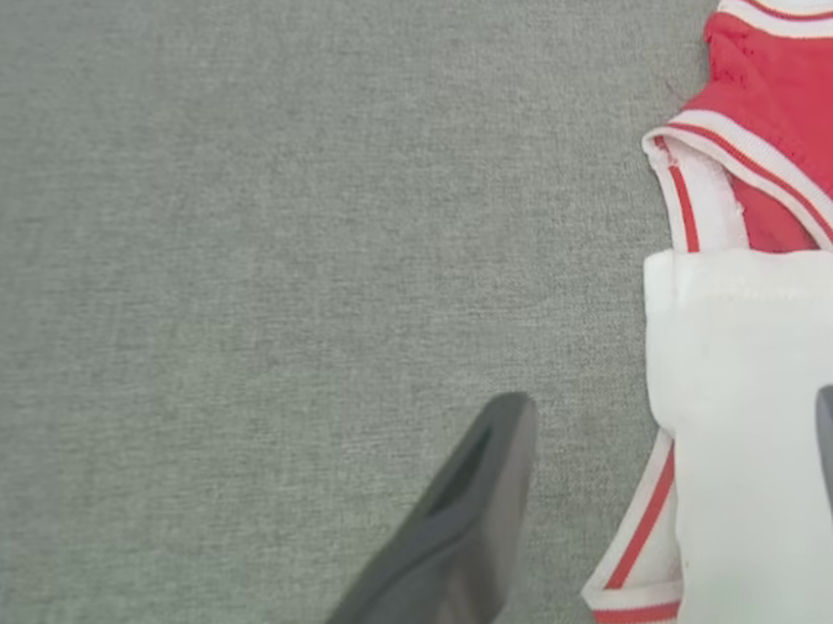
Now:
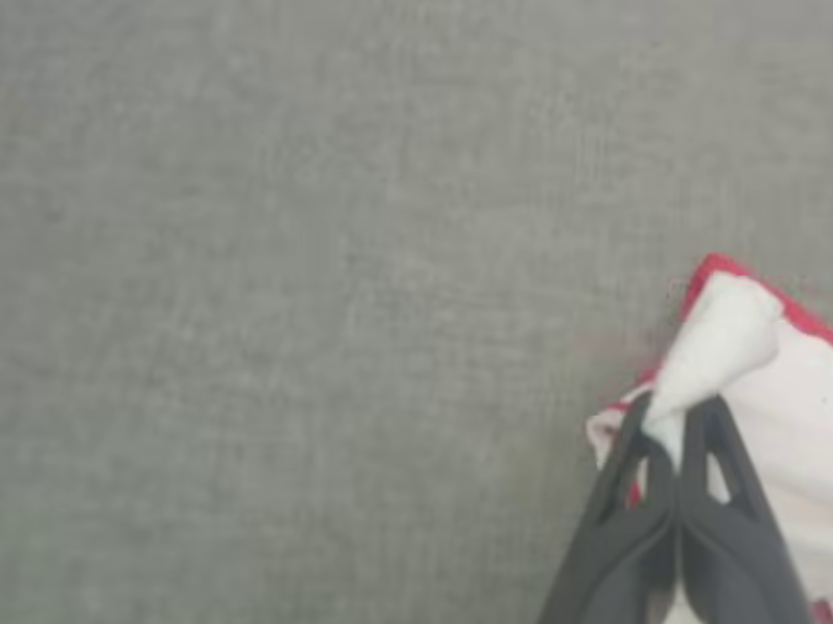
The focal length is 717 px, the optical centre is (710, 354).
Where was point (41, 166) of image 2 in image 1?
[152, 372]
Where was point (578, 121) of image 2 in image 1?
[588, 200]
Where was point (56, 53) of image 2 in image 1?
[138, 266]
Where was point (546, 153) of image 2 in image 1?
[564, 241]
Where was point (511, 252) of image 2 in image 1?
[551, 347]
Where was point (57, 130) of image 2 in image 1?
[156, 336]
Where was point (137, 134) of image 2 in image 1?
[219, 323]
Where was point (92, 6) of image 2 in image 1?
[156, 214]
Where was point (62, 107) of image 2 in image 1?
[155, 314]
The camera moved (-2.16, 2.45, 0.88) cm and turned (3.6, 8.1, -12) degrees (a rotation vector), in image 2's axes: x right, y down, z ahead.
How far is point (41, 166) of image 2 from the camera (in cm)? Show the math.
Same point in image 1: (152, 372)
Lens distortion: too large to triangulate
Estimated depth ≈ 15.6 cm
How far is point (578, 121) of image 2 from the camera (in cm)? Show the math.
Same point in image 1: (588, 200)
Lens distortion: small
Without the rotation = (588, 200) rotated by (-3.6, -8.1, 12) degrees = (515, 209)
Parallax in y = 209 - 121 = 88 px
Pixels from centre = 209 - 354 = -145 px
Depth = (focal length * move down - pixels from centre * move ahead) / parallax = (717 * 2.45 - (-145) * 0.88) / 88 = (1756.65 - (-127.6)) / 88 = 1884.25 / 88 = 21.4 cm
